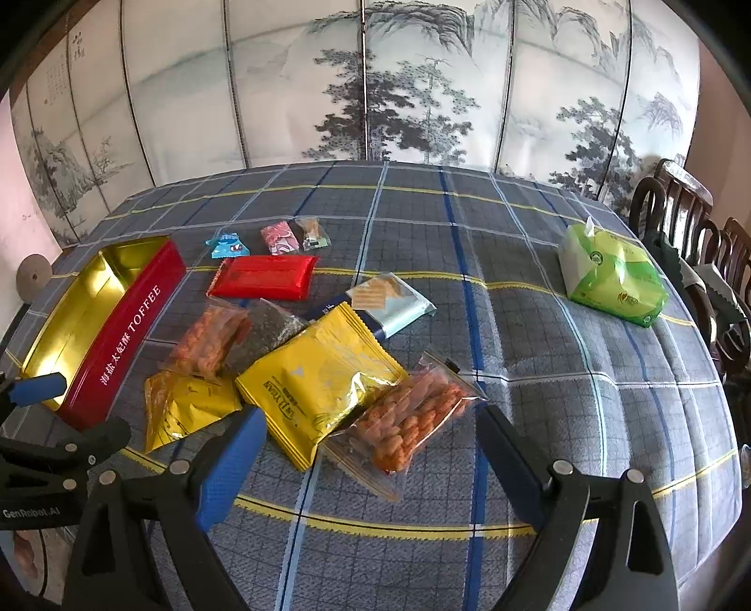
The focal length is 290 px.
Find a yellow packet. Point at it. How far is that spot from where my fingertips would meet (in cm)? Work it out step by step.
Where the fingertips would meet: pixel (372, 404), depth: about 12.9 cm
Yellow packet: pixel (332, 368), depth: about 17.9 cm
Ahead = object depth - fingertip depth = 17.9 - 12.9 = 5.0 cm
Right of the fingertips: about -2.5 cm
Down from the fingertips: about -0.9 cm
Straight-line distance = sqrt(ahead^2 + right^2 + down^2) = sqrt(5.0^2 + (-2.5)^2 + (-0.9)^2) = 5.7 cm
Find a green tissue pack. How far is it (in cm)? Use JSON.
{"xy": [609, 274], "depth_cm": 21.6}
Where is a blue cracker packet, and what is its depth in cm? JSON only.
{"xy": [228, 245], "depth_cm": 29.0}
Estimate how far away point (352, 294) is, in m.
0.240
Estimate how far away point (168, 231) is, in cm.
37.4
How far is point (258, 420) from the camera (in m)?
0.097
